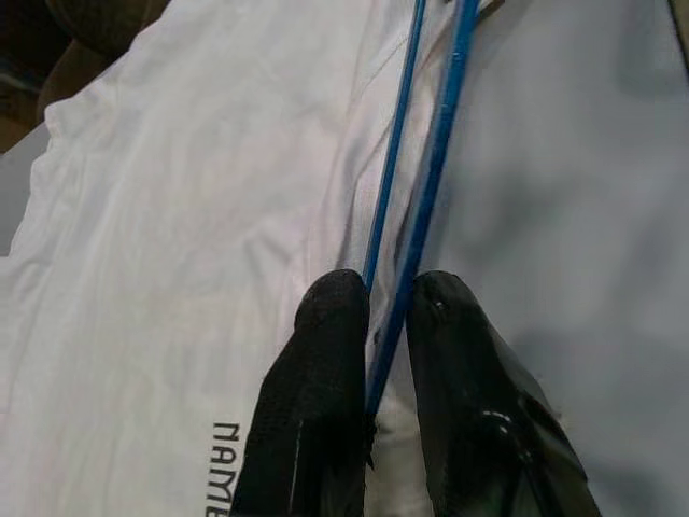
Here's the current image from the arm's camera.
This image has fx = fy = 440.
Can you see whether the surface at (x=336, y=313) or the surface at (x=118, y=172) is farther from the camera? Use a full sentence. Of the surface at (x=336, y=313) and the surface at (x=118, y=172), the camera is farther from the surface at (x=118, y=172).
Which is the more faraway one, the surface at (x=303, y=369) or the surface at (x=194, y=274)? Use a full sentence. Between the surface at (x=194, y=274) and the surface at (x=303, y=369), the one that lies farther from the camera is the surface at (x=194, y=274).
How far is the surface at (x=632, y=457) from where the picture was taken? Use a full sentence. As far as I can tell, the surface at (x=632, y=457) is 12.3 centimeters from the camera.
